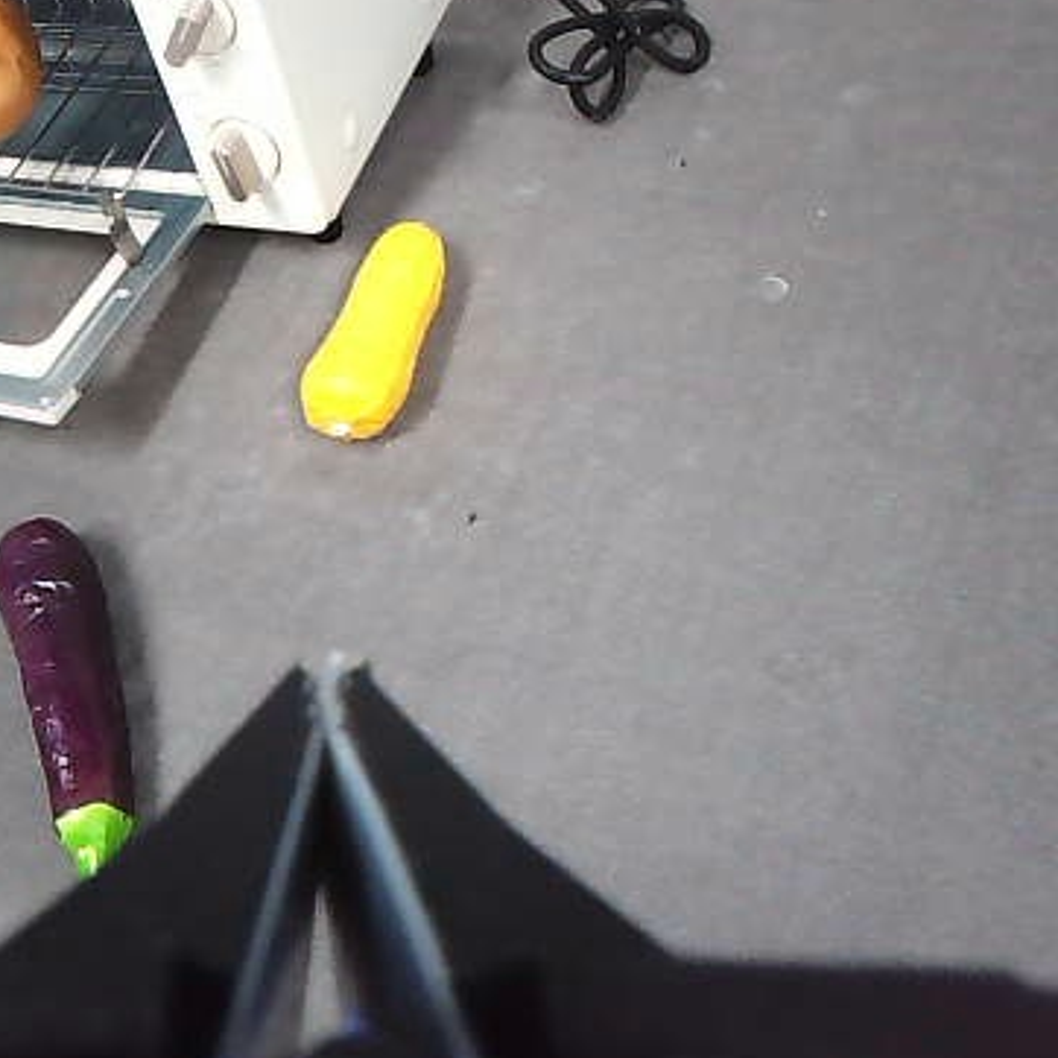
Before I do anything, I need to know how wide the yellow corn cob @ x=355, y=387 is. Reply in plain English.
It's about 40 millimetres across.
